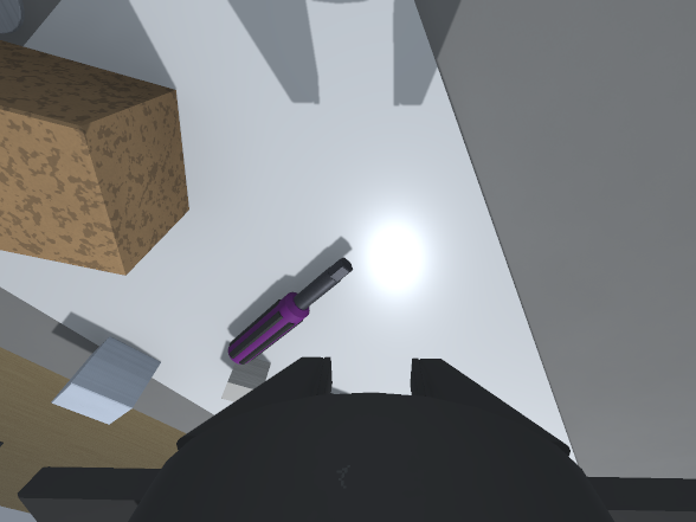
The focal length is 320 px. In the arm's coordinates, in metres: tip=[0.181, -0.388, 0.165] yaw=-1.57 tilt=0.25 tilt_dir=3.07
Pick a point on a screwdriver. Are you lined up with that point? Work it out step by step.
Screwdriver: at (284, 315)
Spot straight below the gripper: (374, 237)
Offset right in the image ≈ -0.051 m
Offset up in the image ≈ -0.042 m
Image right, in the arm's axes = (cos(yaw), sin(yaw)) = (cos(-1.57), sin(-1.57)) = (0.001, -1.000)
Image up, in the arm's axes = (-sin(yaw), cos(yaw)) = (1.000, 0.001)
Move = offset right × image right + offset up × image up = -0.051 × (0.001, -1.000) + (-0.042) × (1.000, 0.001) = (-0.042, 0.051) m
Target = tip + move = (0.181, -0.388) + (-0.042, 0.051) = (0.139, -0.337) m
Distance to move = √((-0.042)² + 0.051²) = 0.066 m
Lined up (within 0.02 m)? 0.066 ≥ 0.02, so no
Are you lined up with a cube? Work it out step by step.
Cube: at (245, 379)
Spot straight below the gripper: (374, 237)
Offset right in the image ≈ -0.089 m
Offset up in the image ≈ -0.107 m
Image right, in the arm's axes = (cos(yaw), sin(yaw)) = (cos(-1.57), sin(-1.57)) = (0.001, -1.000)
Image up, in the arm's axes = (-sin(yaw), cos(yaw)) = (1.000, 0.001)
Move = offset right × image right + offset up × image up = -0.089 × (0.001, -1.000) + (-0.107) × (1.000, 0.001) = (-0.107, 0.089) m
Target = tip + move = (0.181, -0.388) + (-0.107, 0.089) = (0.074, -0.299) m
Distance to move = √((-0.107)² + 0.089²) = 0.139 m
Lined up (within 0.02 m)? 0.139 ≥ 0.02, so no
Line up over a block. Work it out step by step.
Block: at (108, 381)
Spot straight below the gripper: (374, 237)
Offset right in the image ≈ -0.177 m
Offset up in the image ≈ -0.098 m
Image right, in the arm's axes = (cos(yaw), sin(yaw)) = (cos(-1.57), sin(-1.57)) = (0.001, -1.000)
Image up, in the arm's axes = (-sin(yaw), cos(yaw)) = (1.000, 0.001)
Move = offset right × image right + offset up × image up = -0.177 × (0.001, -1.000) + (-0.098) × (1.000, 0.001) = (-0.098, 0.177) m
Target = tip + move = (0.181, -0.388) + (-0.098, 0.177) = (0.083, -0.211) m
Distance to move = √((-0.098)² + 0.177²) = 0.202 m
Lined up to begin with (within 0.02 m)? 0.202 ≥ 0.02, so no
